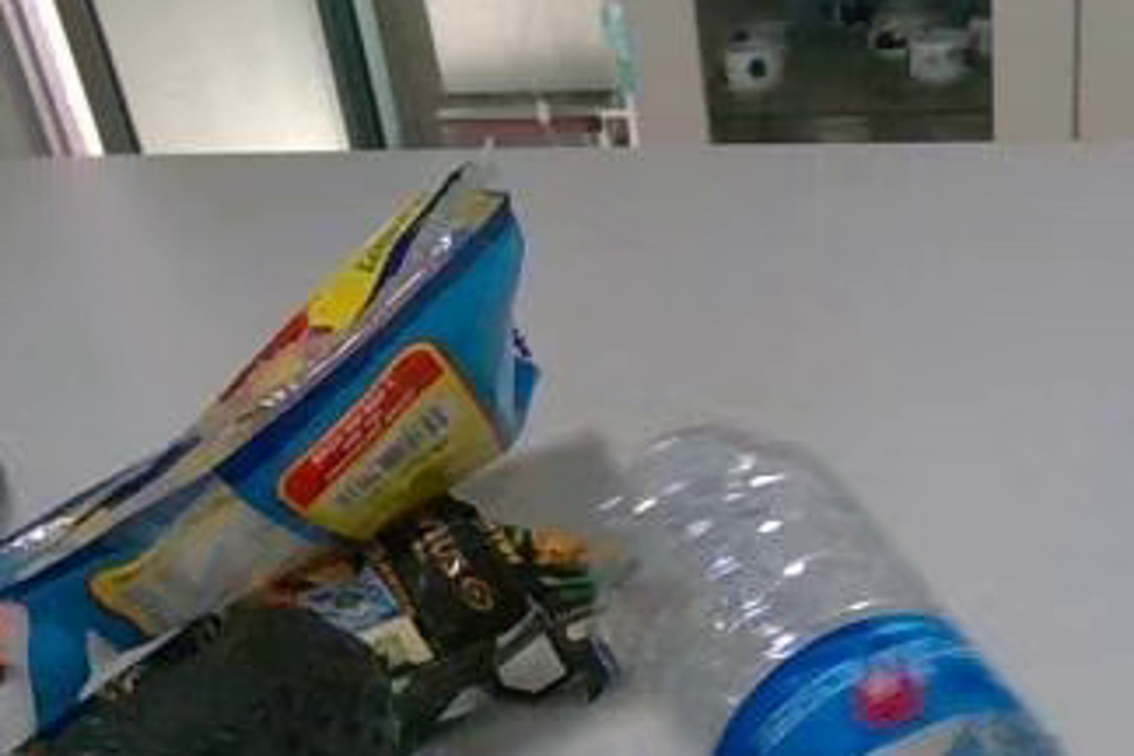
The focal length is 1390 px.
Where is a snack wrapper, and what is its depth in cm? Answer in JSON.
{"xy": [393, 386], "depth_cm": 25.4}
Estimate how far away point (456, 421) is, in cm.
27.2
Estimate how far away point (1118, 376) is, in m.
0.38
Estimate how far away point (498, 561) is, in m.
0.29
